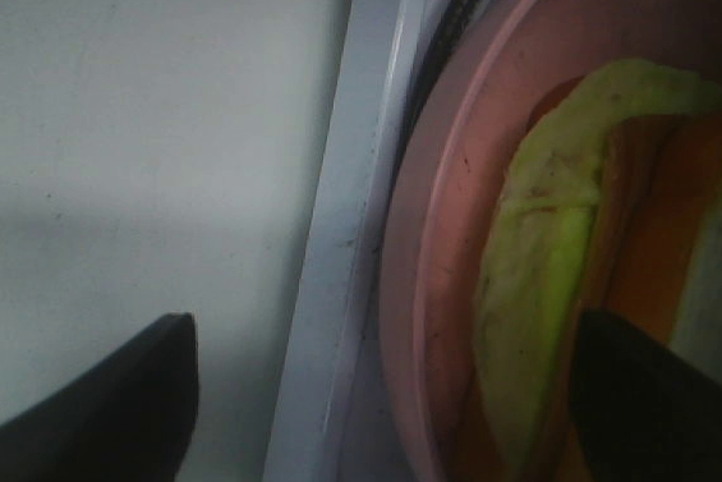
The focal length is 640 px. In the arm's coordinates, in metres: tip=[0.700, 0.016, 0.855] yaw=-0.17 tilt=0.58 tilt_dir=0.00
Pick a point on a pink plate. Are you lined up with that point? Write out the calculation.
Pink plate: pixel (450, 232)
Where the gripper would land: (200, 215)
Error right in the image ≈ 0.052 m
Error up in the image ≈ 0.003 m
Image right, in the arm's axes = (cos(yaw), sin(yaw)) = (cos(-0.17), sin(-0.17)) = (0.986, -0.169)
Image up, in the arm's axes = (-sin(yaw), cos(yaw)) = (0.169, 0.986)
Move = error right * image right + error up * image up = 0.052 * (0.986, -0.169) + 0.003 * (0.169, 0.986) = (0.052, -0.006) m
Goal = tip + move = (0.700, 0.016) + (0.052, -0.006) = (0.752, 0.010) m
Distance to move = sqrt(0.052^2 + (-0.006)^2) = 0.052 m
Lined up (within 0.02 m)? 0.052 >= 0.02, so no
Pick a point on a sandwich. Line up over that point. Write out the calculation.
Sandwich: pixel (552, 281)
Where the gripper would land: (200, 215)
Error right in the image ≈ 0.079 m
Error up in the image ≈ -0.013 m
Image right, in the arm's axes = (cos(yaw), sin(yaw)) = (cos(-0.17), sin(-0.17)) = (0.986, -0.169)
Image up, in the arm's axes = (-sin(yaw), cos(yaw)) = (0.169, 0.986)
Move = error right * image right + error up * image up = 0.079 * (0.986, -0.169) + (-0.013) * (0.169, 0.986) = (0.076, -0.026) m
Goal = tip + move = (0.700, 0.016) + (0.076, -0.026) = (0.776, -0.010) m
Distance to move = sqrt(0.076^2 + (-0.026)^2) = 0.080 m
Already lined up (within 0.02 m)? 0.080 >= 0.02, so no
